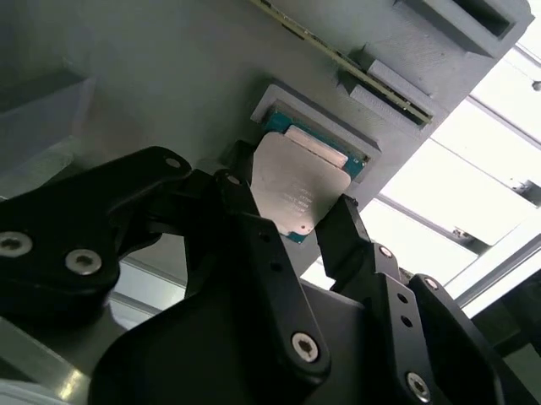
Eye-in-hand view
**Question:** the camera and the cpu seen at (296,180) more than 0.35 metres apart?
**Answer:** no

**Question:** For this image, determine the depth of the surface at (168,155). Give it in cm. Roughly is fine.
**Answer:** 11

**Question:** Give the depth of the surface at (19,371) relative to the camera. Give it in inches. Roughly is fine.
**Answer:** 2

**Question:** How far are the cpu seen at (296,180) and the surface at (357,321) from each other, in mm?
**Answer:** 72

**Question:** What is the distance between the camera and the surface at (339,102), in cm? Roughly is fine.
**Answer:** 15

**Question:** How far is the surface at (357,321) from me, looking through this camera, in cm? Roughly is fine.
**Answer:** 9

